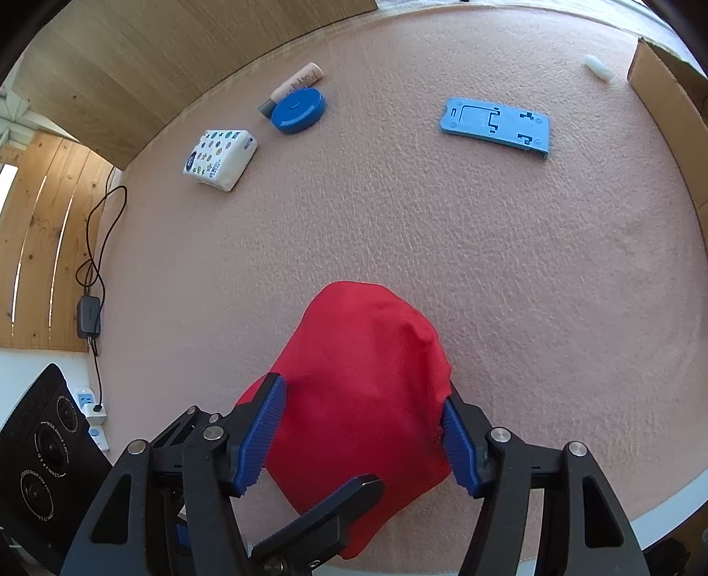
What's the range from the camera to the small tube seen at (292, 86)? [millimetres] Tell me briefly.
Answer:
Somewhere near 207 millimeters.
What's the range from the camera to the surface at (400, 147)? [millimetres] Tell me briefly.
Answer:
Somewhere near 174 millimeters.
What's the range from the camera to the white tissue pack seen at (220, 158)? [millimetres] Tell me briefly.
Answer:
Somewhere near 201 millimeters.
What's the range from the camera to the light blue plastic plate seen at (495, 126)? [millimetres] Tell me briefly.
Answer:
Somewhere near 146 millimeters.
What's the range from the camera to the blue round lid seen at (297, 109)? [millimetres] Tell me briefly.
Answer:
Somewhere near 199 millimeters.
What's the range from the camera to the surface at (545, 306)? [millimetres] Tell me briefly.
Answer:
Somewhere near 127 millimeters.
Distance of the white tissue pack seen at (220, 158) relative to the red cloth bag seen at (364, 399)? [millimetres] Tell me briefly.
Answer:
Roughly 219 millimeters.
